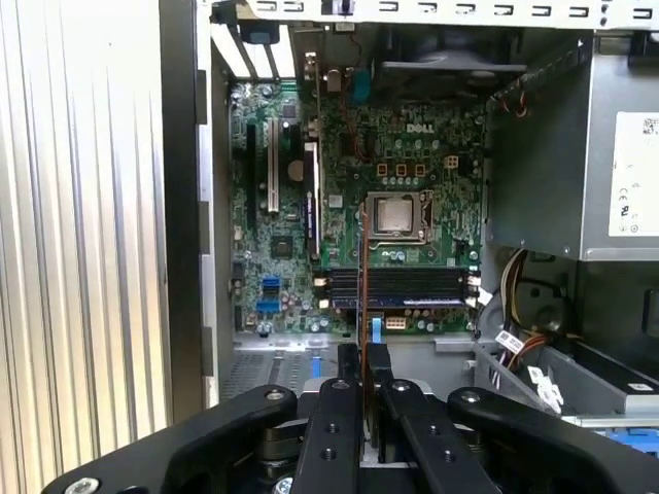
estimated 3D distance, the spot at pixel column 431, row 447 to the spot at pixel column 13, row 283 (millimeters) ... 485
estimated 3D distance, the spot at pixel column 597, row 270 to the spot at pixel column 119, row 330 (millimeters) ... 480
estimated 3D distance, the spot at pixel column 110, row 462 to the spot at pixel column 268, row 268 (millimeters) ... 323
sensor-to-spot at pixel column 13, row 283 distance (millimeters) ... 419
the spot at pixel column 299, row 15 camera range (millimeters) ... 227
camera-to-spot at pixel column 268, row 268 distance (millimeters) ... 402
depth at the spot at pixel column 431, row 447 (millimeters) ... 83
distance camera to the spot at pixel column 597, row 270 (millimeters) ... 387
